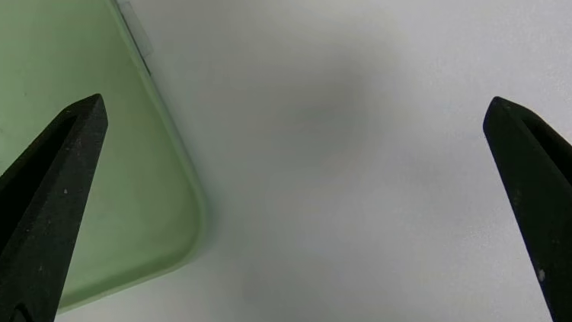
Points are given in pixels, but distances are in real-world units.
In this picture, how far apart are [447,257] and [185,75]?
0.519 ft

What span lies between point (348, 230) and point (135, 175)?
0.118 metres

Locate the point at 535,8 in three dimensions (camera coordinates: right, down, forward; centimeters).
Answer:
(10.7, -6.6, 21.6)

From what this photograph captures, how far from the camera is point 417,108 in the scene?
0.234 m

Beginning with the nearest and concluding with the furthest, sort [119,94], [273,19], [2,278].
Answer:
[2,278] → [273,19] → [119,94]

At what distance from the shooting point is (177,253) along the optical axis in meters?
0.273

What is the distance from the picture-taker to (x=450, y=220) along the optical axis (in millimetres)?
241

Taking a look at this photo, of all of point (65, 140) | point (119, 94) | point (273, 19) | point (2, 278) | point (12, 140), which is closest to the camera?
point (2, 278)

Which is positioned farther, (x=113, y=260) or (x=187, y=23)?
(x=113, y=260)

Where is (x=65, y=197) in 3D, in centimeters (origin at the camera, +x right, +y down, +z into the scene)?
(-4.0, 0.7, 8.8)

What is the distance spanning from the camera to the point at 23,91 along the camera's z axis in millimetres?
274

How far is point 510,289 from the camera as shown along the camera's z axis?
0.792 ft

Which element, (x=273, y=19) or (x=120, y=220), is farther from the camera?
(x=120, y=220)

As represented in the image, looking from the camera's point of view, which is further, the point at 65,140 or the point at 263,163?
the point at 263,163

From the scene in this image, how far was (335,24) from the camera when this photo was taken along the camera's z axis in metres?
0.234

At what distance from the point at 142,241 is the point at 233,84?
0.341 ft

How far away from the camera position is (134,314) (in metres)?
0.289

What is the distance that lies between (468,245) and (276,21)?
141 mm

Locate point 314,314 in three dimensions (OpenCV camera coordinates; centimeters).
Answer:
(1.4, 8.0, 26.5)

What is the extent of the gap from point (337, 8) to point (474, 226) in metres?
0.121

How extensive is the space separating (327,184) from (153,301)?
12.4 cm

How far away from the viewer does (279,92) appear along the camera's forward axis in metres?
0.246

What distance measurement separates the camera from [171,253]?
274mm
